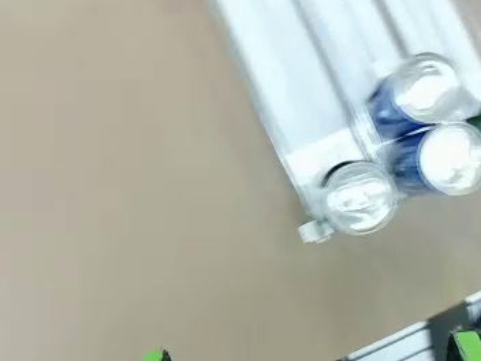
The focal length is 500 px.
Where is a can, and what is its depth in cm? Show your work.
Location: (444, 157)
Opposite edges: (441, 126), (441, 193)
Apparent size = 193 - 126 = 67 px
Actual size ≈ 4.7 cm
Depth = focal length · actual size / apparent size = 500 · 4.7 / 67 = 35.1 cm
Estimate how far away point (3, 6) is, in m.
0.470
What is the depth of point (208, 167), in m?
0.481
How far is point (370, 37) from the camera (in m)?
0.457
